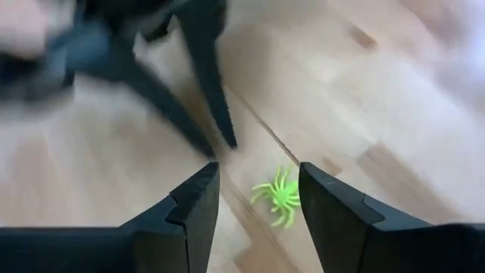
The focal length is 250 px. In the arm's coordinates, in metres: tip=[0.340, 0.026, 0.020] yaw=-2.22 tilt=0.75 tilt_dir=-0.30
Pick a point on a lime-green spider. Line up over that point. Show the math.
Lime-green spider: at (280, 190)
Spot straight below the gripper: (277, 186)
Error right in the image ≈ 0.002 m
Error up in the image ≈ -0.002 m
Image right, in the arm's axes = (cos(yaw), sin(yaw)) = (cos(-2.22), sin(-2.22)) = (-0.605, -0.797)
Image up, in the arm's axes = (-sin(yaw), cos(yaw)) = (0.797, -0.605)
Move = error right × image right + error up × image up = 0.002 × (-0.605, -0.797) + (-0.002) × (0.797, -0.605) = (-0.003, 0.000) m
Target = tip + move = (0.340, 0.026) + (-0.003, 0.000) = (0.337, 0.026) m
Length of the move = √((-0.003)² + 0.000²) = 0.003 m
Lined up to begin with (within 0.02 m)? 0.003 < 0.02, so yes
